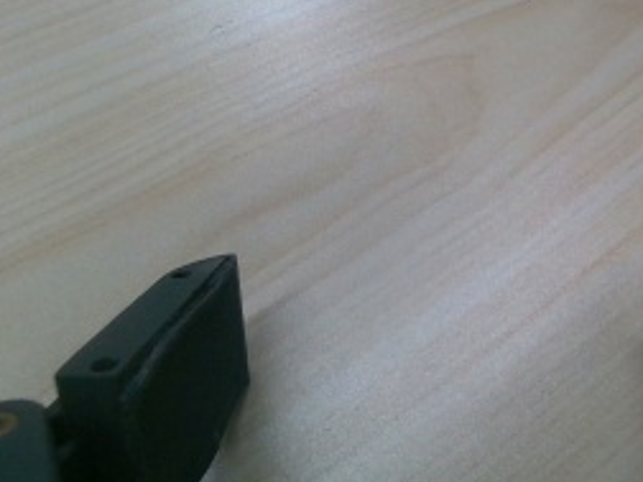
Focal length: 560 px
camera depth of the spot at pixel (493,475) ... 9.0 centimeters
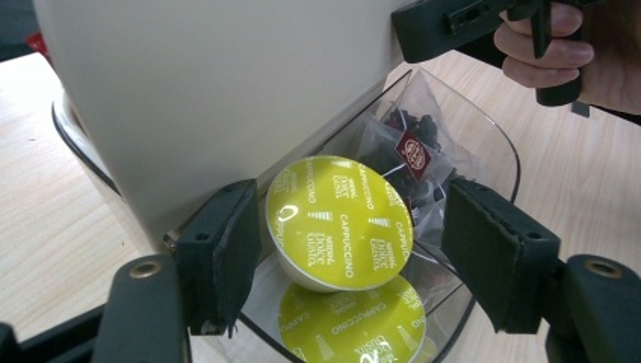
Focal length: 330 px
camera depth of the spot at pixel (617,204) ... 30.1 centimeters
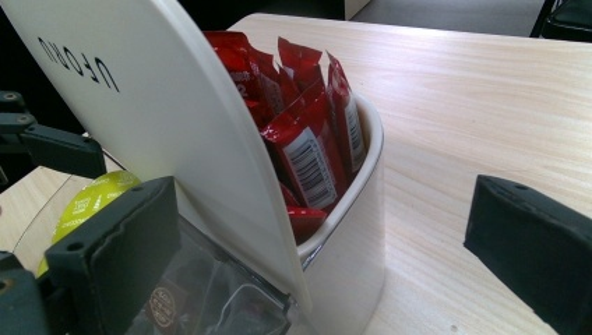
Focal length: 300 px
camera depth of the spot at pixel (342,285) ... 11.6 centimeters
